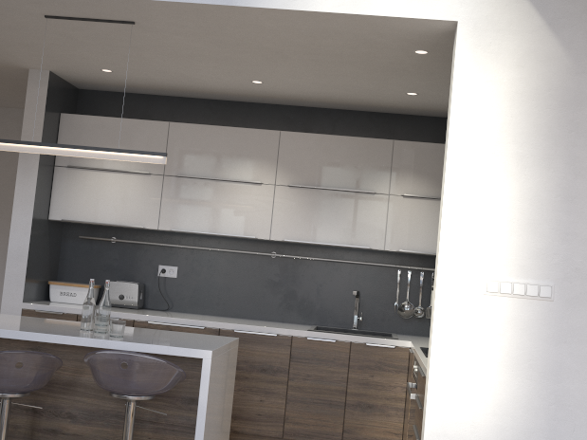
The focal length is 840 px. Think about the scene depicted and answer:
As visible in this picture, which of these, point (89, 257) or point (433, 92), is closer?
point (433, 92)

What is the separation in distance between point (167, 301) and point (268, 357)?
1104 millimetres

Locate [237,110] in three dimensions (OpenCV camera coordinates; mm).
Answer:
(-430, -843, 6466)

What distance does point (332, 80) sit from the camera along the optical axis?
544 centimetres

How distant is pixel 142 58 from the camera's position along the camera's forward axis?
17.5ft

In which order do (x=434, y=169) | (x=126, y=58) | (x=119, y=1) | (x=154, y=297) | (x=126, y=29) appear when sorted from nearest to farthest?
(x=119, y=1) < (x=126, y=29) < (x=126, y=58) < (x=434, y=169) < (x=154, y=297)

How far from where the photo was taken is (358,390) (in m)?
5.65

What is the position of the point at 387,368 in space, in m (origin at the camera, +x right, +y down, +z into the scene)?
(0.63, 1.00, 5.64)

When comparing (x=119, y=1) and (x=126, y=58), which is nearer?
(x=119, y=1)

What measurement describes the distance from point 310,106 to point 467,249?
281 cm

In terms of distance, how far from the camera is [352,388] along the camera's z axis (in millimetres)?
5660

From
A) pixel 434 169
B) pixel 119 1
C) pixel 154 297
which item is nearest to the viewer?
pixel 119 1

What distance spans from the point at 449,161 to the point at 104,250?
3.42 metres

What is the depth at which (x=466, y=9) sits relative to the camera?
12.9ft

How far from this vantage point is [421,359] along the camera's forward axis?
4.45 meters

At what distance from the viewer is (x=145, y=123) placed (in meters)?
6.20

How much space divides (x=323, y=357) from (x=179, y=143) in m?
1.88

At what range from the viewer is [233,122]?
6461 millimetres

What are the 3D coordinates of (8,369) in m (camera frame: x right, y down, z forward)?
(-1.28, 0.67, 3.81)

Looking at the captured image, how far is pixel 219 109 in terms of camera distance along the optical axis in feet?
21.3

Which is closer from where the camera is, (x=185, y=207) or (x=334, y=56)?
(x=334, y=56)

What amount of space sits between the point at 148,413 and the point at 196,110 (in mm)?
2945

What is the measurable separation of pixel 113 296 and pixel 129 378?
8.52 feet
